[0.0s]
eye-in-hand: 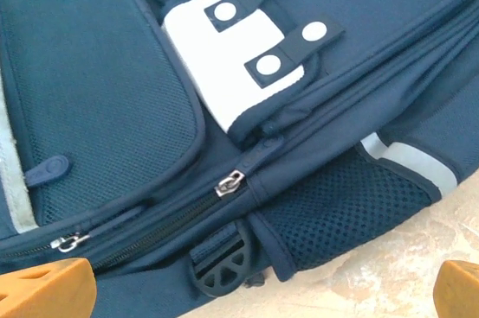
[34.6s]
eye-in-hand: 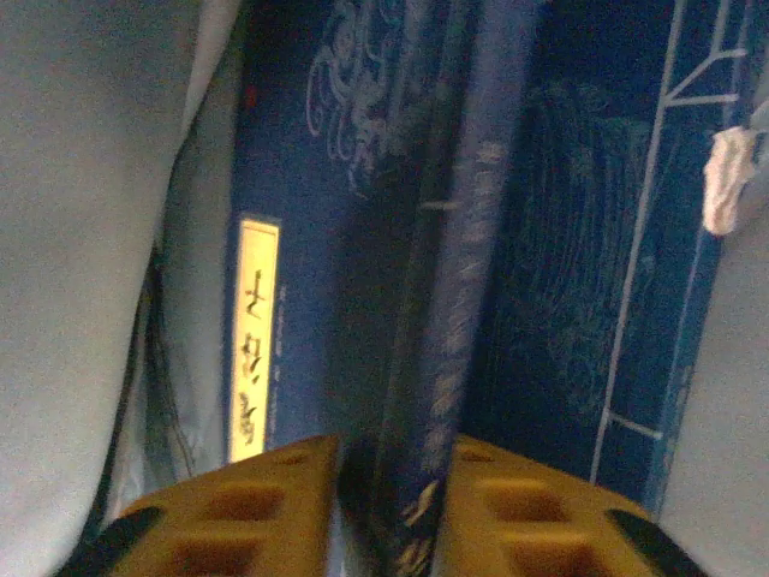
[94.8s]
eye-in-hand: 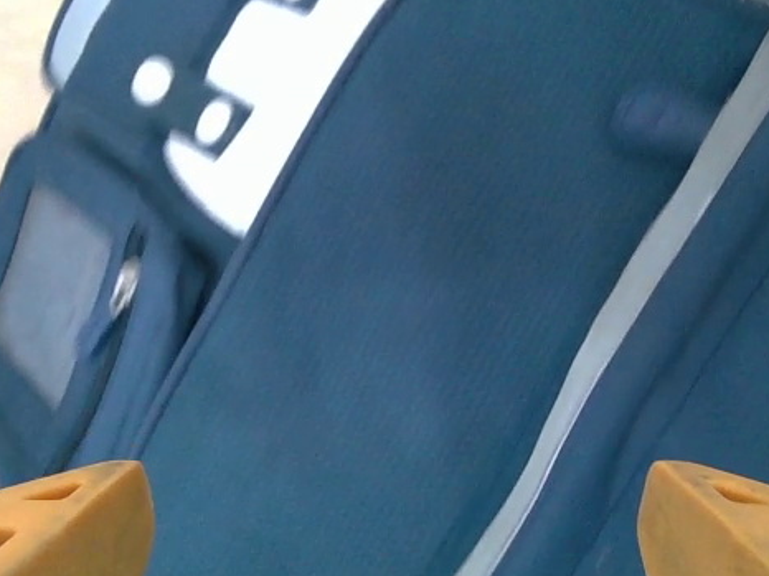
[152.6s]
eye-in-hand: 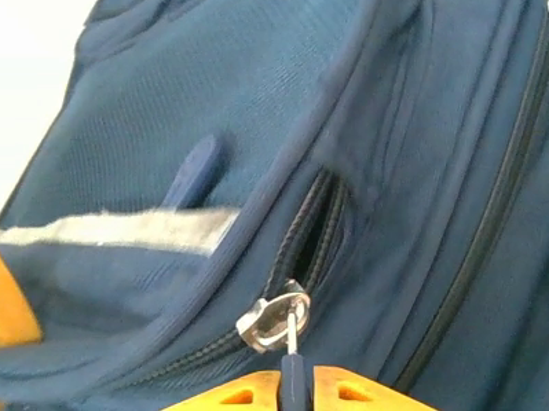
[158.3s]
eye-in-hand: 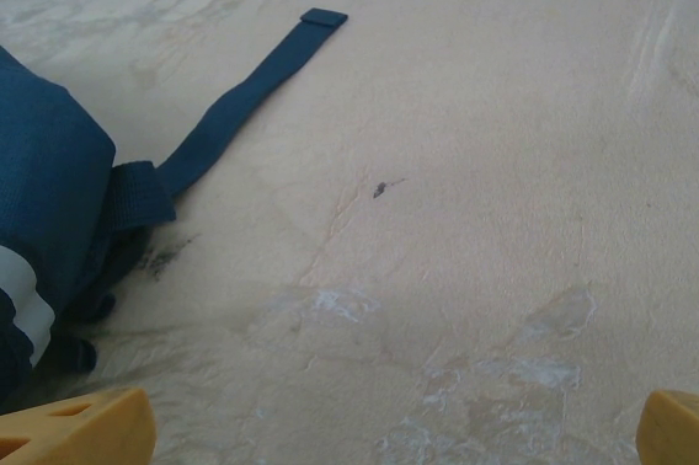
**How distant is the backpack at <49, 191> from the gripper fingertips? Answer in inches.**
5.0 inches.

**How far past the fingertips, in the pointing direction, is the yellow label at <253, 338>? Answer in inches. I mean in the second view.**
2.0 inches.

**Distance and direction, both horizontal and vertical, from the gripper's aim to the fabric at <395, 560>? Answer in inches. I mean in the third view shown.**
Left: 0.1 inches; down: 2.6 inches.

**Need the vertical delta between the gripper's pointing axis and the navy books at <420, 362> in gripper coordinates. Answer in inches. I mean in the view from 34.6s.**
Up: 1.2 inches.

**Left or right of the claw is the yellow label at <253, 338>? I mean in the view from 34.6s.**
Left.

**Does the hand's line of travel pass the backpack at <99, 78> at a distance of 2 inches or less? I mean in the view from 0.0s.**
No.

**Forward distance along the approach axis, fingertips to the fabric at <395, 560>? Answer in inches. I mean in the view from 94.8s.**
1.7 inches.

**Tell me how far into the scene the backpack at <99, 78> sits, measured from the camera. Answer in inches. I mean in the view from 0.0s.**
8.1 inches.

